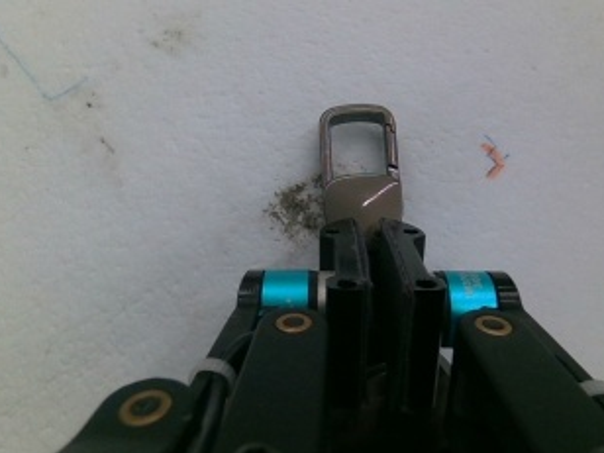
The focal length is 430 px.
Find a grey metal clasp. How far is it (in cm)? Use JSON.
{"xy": [363, 195], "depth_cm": 9.5}
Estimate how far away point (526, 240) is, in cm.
11.6
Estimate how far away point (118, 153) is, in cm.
12.5
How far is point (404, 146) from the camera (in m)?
0.124
